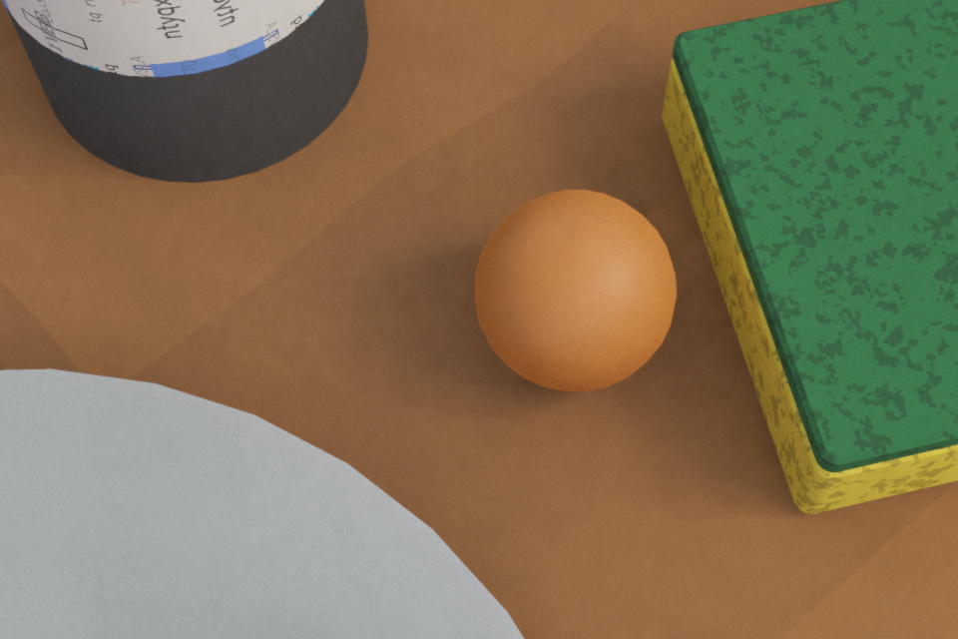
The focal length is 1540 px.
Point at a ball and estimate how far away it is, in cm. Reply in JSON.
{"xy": [575, 291], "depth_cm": 28.5}
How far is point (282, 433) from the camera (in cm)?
29.7
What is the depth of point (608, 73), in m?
0.352
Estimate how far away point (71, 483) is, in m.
0.296
